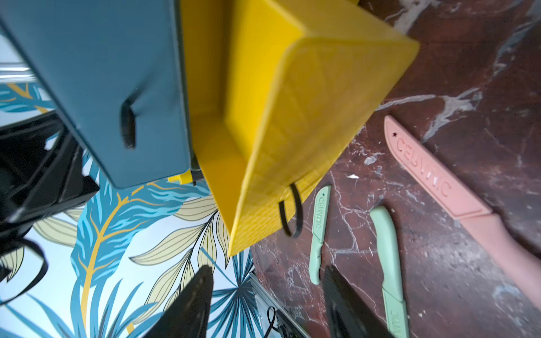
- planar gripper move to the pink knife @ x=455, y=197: 0.13 metres to the right and 0.01 metres up
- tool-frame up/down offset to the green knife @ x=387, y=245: 0.06 metres down
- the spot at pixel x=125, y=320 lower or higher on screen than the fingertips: lower
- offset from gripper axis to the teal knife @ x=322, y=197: 0.07 metres to the right and 0.06 metres down
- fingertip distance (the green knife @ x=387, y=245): 0.14 metres
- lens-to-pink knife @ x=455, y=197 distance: 0.13 metres
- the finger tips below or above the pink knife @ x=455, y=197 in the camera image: below
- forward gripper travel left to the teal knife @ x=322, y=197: 0.15 metres
